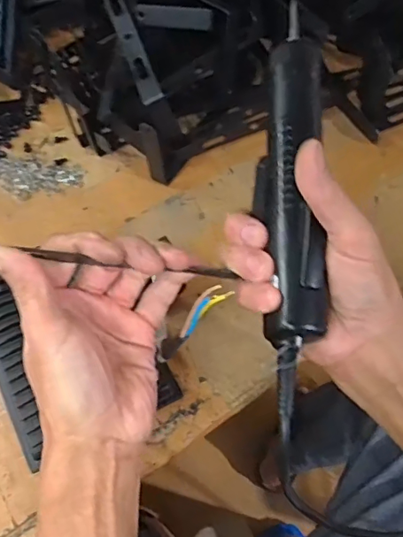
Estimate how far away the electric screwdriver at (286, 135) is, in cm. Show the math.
Edges: (291, 4), (301, 343)
Physical span across the line of sight ~ 20.7 cm
Span in pixels = sqrt((301 - 291)**2 + (343 - 4)**2) = 339 px
Focal length ~ 510 px
Depth = focal length * physical span / span in pixels = 510 * 20.7 / 339 = 31.1 cm
